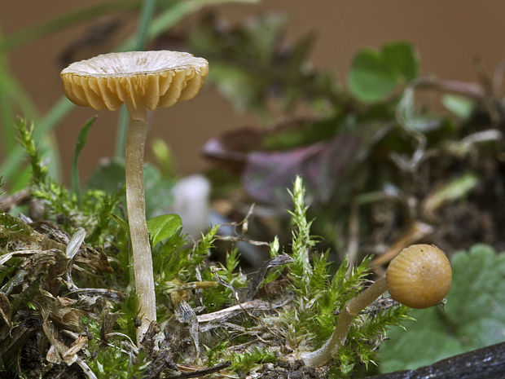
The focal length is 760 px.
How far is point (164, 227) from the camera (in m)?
0.11
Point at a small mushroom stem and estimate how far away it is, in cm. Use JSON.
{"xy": [139, 218], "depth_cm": 10.2}
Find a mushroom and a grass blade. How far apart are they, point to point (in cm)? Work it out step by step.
Mushroom: at (138, 97), depth ≈ 9.7 cm
Grass blade: at (76, 157), depth ≈ 12.9 cm
Gap across the image ≈ 1.7 cm
Depth gap = 12.9 - 9.7 = 3.2 cm
Straight-line distance = √(gap across the image² + depth gap²) = √(1.7² + 3.2²) = 3.6 cm
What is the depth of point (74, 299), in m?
0.10
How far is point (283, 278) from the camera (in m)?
0.11
